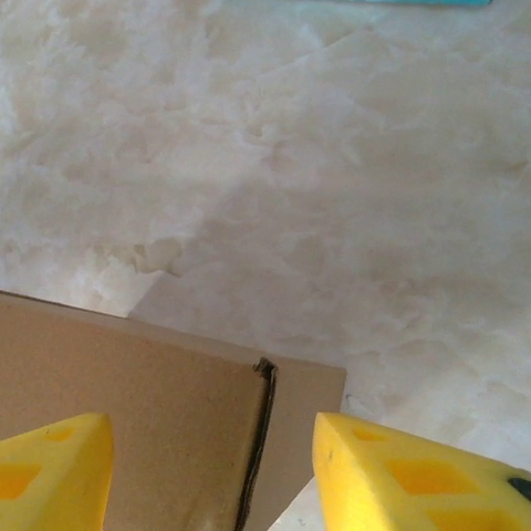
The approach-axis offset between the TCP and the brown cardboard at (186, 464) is 0.8 cm.
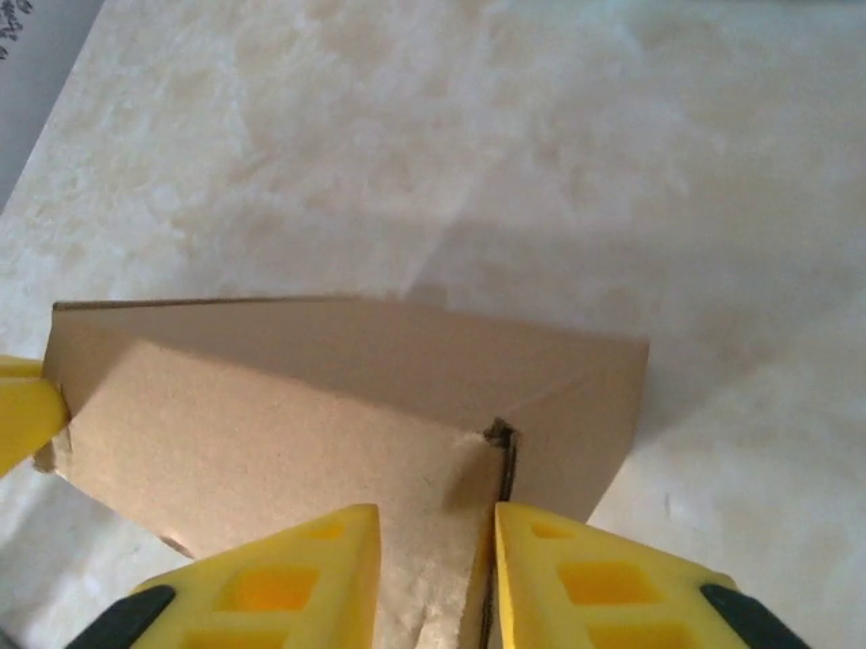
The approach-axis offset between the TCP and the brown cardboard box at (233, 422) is 3.4 cm.
